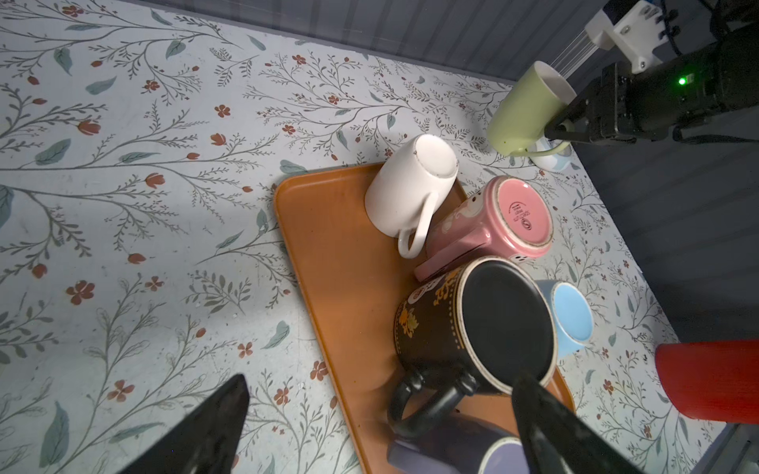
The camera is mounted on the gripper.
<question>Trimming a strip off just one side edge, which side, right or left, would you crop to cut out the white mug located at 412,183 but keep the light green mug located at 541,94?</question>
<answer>Left</answer>
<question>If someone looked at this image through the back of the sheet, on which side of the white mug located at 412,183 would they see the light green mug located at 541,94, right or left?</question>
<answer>Left</answer>
